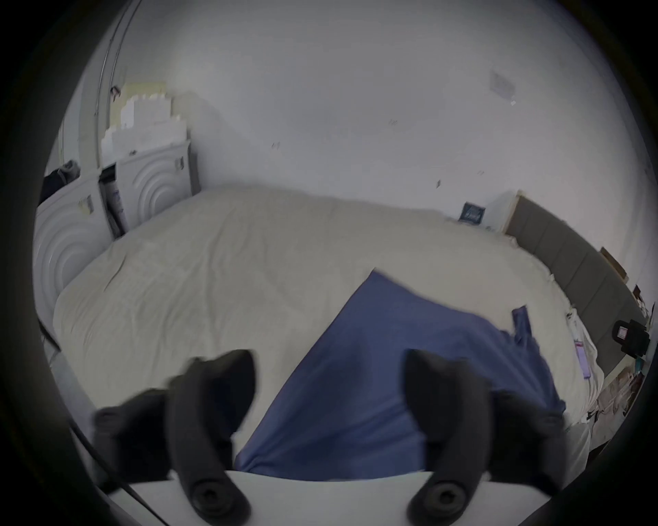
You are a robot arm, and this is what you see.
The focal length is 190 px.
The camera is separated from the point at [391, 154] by 92.5 centimetres.
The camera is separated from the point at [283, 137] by 93.9 centimetres.
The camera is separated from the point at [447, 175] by 93.0 centimetres.
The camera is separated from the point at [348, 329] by 34.9 centimetres.
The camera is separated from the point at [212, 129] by 91.1 centimetres.
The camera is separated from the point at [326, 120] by 86.3 centimetres.
